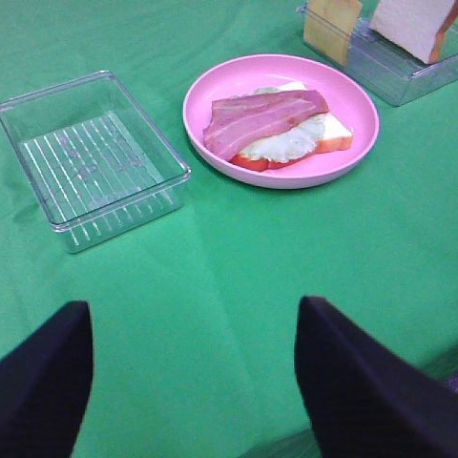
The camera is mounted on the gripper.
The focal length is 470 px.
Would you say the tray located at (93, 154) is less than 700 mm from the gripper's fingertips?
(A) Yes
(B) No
A
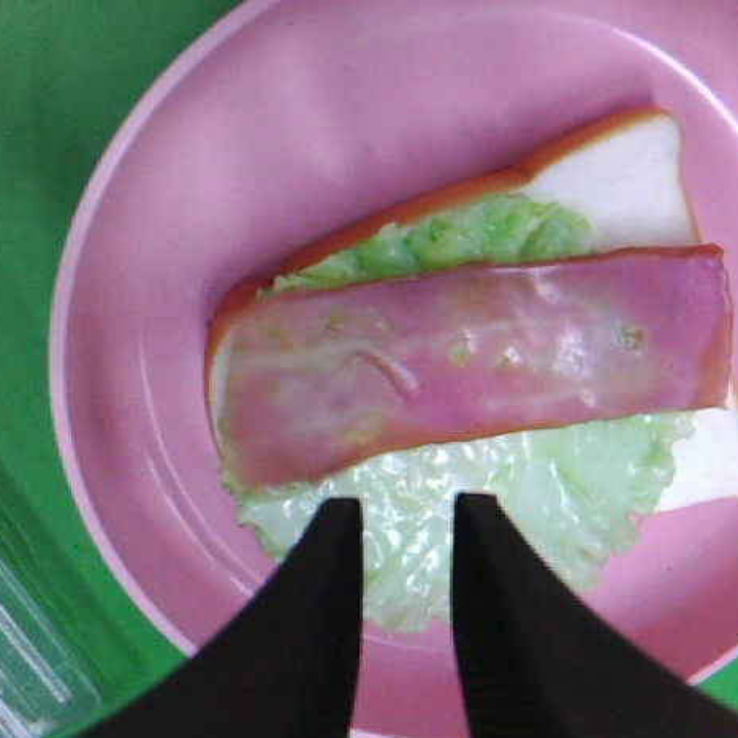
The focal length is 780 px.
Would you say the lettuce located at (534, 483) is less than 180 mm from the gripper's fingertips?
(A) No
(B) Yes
B
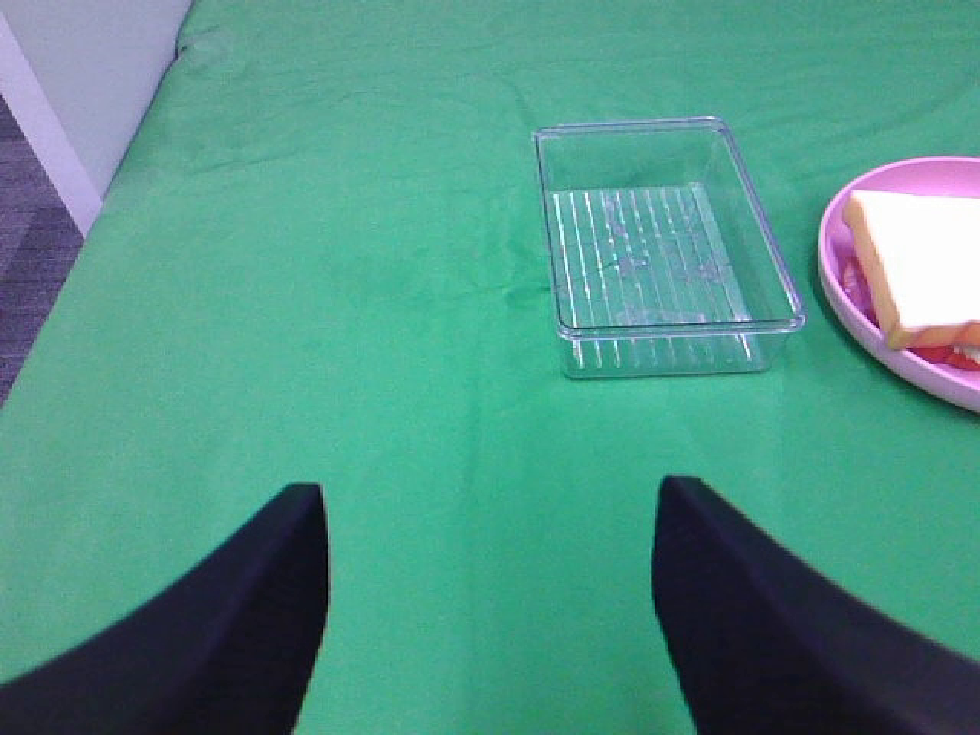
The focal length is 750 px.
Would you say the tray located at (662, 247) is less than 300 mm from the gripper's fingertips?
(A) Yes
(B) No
B
